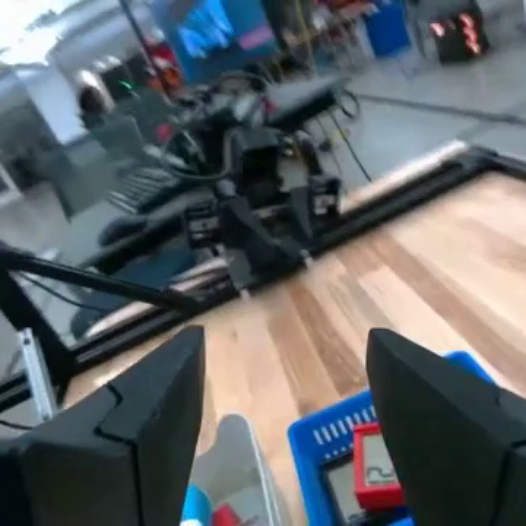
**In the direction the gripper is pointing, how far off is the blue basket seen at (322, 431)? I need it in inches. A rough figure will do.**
8 inches.

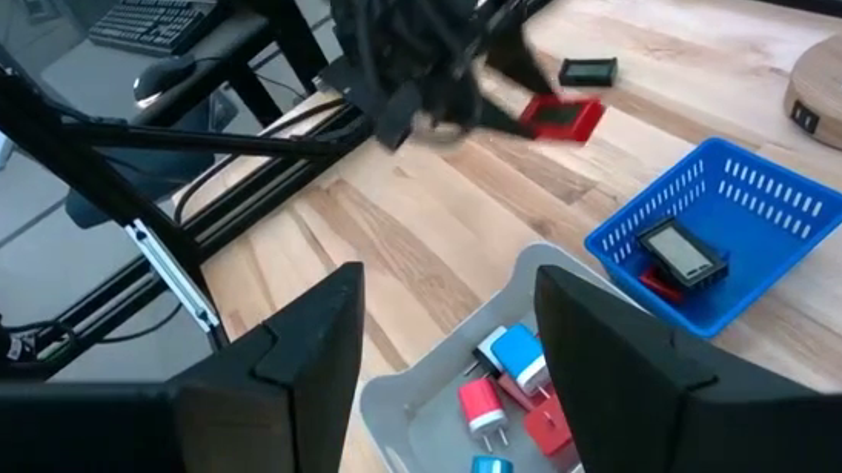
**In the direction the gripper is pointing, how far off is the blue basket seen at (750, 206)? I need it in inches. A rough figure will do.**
12 inches.

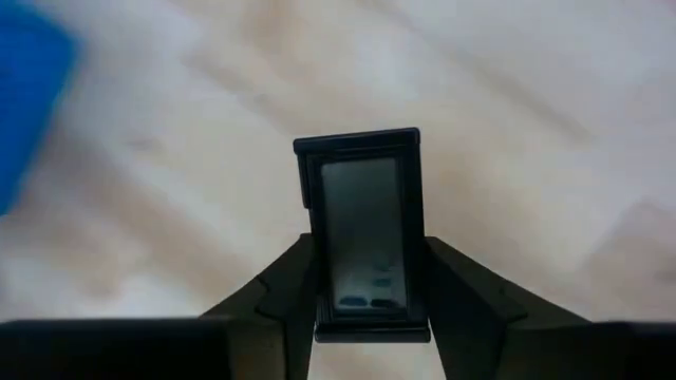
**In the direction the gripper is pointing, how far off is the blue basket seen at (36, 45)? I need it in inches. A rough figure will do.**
4 inches.

